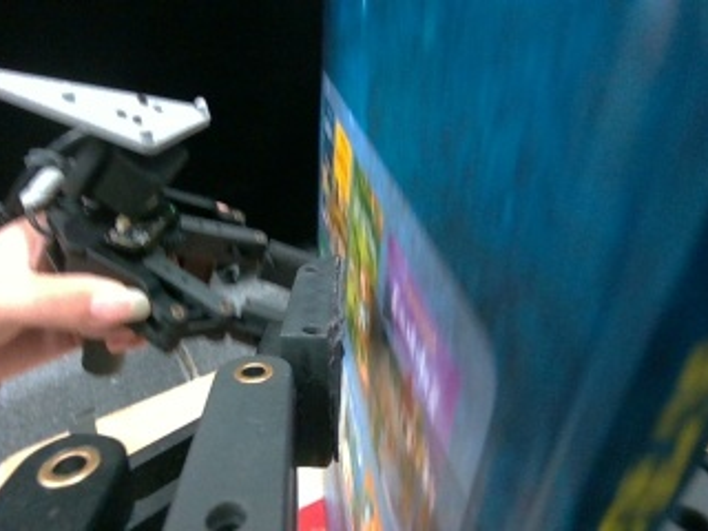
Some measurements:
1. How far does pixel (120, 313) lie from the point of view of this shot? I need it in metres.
0.200
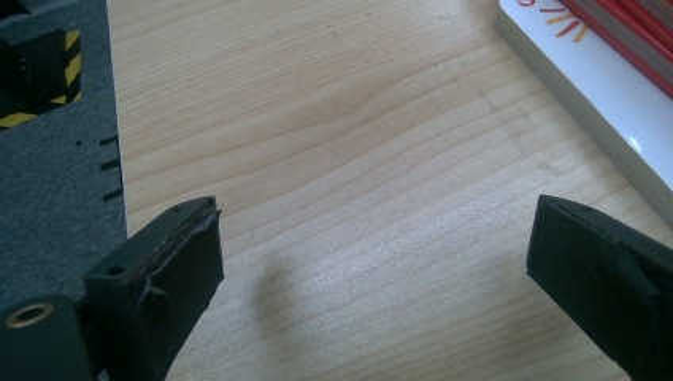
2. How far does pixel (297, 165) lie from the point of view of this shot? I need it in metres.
0.134
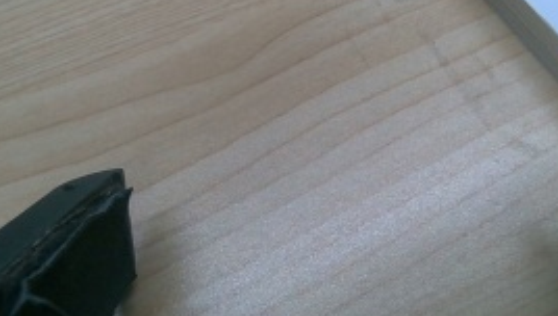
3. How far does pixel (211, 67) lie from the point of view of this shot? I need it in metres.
0.124
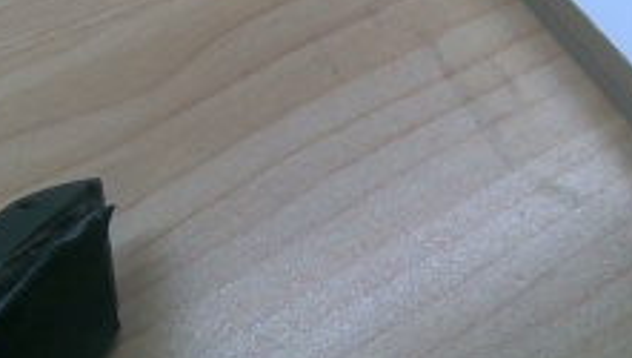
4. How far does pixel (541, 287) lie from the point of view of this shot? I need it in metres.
0.098
